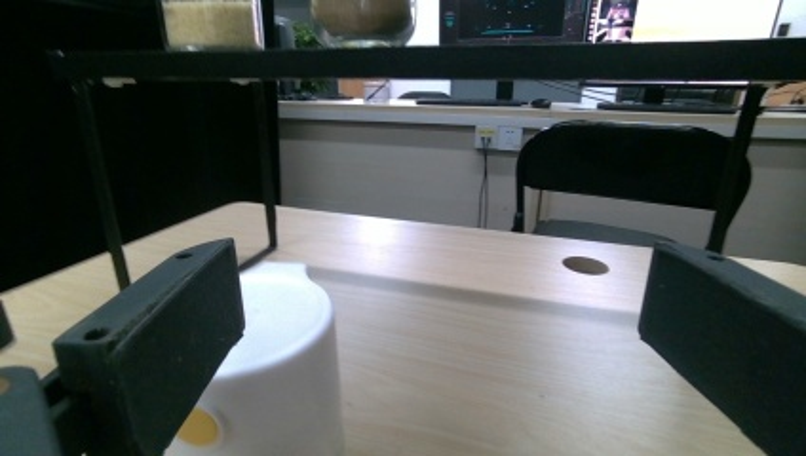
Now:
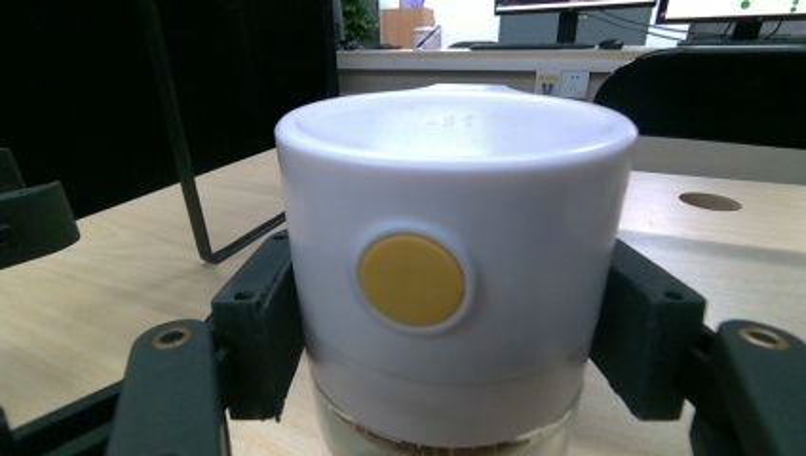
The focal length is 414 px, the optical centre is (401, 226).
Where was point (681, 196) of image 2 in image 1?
[564, 261]
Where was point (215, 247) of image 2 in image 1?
hidden
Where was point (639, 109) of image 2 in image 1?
[555, 169]
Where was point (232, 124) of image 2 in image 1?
[184, 170]
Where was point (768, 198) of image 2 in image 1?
[633, 261]
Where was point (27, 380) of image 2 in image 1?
out of view
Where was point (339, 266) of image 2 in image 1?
hidden
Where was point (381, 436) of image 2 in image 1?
out of view
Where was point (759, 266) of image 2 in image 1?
[603, 328]
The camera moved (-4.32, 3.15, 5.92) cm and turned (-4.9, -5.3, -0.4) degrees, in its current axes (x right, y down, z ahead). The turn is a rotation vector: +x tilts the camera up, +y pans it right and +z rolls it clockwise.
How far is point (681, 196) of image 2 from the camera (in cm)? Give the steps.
Match in image 1: (564, 261)
Lens distortion: small
Without the rotation = (564, 261) rotated by (4.9, 5.3, 0.4) degrees = (609, 228)
Disparity in x = 609 - 681 = -72 px
Pixels from centre = 609 - 401 = 208 px
Depth = (focal length * move right - pixels from centre * move ahead) / disparity = (414 * (-4.32) - 208 * 5.92) / (-72) = (-1788.48 - 1231.36) / (-72) = -3019.84 / (-72) = 41.9 cm
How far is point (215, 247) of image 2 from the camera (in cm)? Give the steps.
Match in image 1: hidden, so can't triangulate
Depth ≈ 33.1 cm
